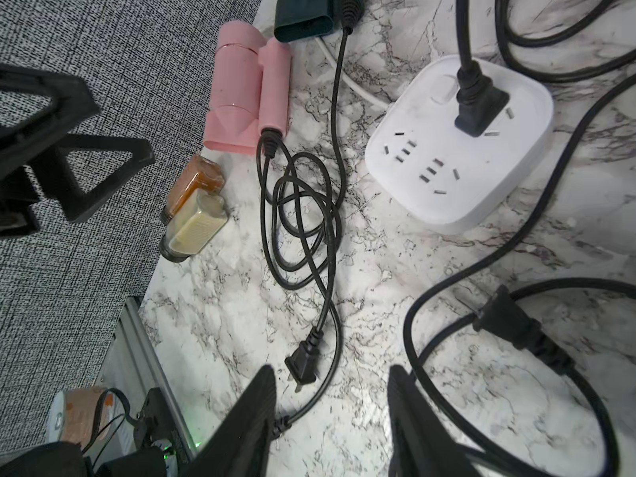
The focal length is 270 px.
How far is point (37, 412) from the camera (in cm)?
48.2
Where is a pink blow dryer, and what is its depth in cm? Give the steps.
Pixel: (251, 75)
Endpoints: (242, 153), (259, 32)
Span in pixels = √((259 − 242)² + (153 − 32)²) = 122 px
Real span ≈ 15.3 cm
Distance from the camera = focal length × real span / span in pixels = 270 × 15.3 / 122 = 33.9 cm
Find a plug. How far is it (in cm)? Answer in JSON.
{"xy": [301, 363], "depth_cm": 22.0}
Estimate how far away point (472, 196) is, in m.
0.157
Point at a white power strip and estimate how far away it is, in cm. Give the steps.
Pixel: (449, 174)
Endpoints: (405, 90), (518, 183)
Span in pixels = √((518 − 405)² + (183 − 90)²) = 146 px
Real span ≈ 9.9 cm
Distance from the camera = focal length × real span / span in pixels = 270 × 9.9 / 146 = 18.3 cm
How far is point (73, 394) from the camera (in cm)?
41.7
